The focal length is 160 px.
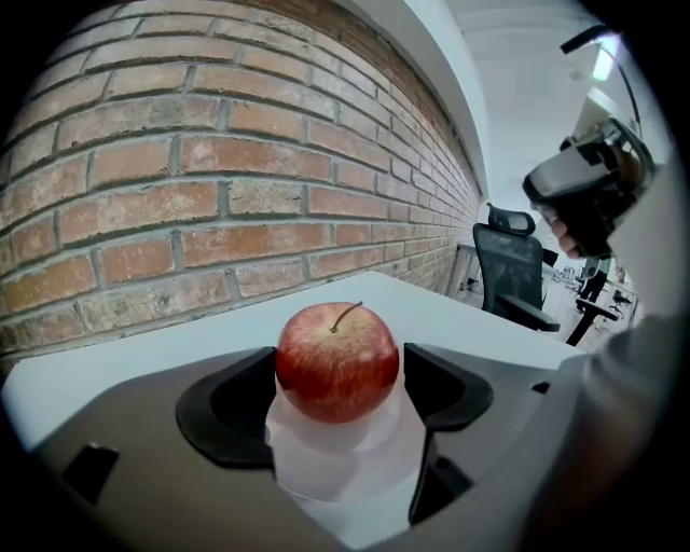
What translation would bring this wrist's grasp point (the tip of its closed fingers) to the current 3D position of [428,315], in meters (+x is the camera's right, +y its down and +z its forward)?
(0.123, 0.011, 0.120)

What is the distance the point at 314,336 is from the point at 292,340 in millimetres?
14

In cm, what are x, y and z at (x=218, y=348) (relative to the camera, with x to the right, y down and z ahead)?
(-13.7, 8.3, 14.3)

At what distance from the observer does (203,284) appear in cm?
17.3

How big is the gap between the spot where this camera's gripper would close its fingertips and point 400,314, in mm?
148

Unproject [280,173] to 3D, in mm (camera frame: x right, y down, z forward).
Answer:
(-90, -145, 204)

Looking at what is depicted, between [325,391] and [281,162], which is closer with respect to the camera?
[325,391]

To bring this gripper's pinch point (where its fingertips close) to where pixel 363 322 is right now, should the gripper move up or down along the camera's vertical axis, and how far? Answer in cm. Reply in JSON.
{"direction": "up", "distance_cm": 2.2}

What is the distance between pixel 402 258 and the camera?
1.706 feet

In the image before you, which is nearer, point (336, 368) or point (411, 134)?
point (336, 368)

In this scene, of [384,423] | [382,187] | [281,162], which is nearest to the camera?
[384,423]

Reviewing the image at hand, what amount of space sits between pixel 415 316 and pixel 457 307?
3.64 inches

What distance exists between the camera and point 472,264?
227.1 centimetres

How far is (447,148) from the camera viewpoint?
1.992 feet

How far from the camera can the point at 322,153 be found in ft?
0.77

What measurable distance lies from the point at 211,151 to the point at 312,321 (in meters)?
0.23

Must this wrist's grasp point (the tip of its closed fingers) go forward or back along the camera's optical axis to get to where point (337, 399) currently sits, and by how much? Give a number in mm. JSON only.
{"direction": "back", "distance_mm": 32}

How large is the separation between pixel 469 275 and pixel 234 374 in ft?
10.33

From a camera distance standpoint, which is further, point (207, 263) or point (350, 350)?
point (207, 263)

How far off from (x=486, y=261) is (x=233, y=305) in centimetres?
95.4

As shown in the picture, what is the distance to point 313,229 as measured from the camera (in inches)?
10.58

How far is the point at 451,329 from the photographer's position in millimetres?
197

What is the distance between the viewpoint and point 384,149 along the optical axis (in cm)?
32.7

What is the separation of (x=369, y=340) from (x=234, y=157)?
0.818 feet

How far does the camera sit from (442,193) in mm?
658

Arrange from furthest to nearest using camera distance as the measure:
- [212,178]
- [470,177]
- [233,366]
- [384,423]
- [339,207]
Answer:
[470,177], [339,207], [212,178], [384,423], [233,366]

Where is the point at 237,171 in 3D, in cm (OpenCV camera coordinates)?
(-13.5, -13.0, 16.6)
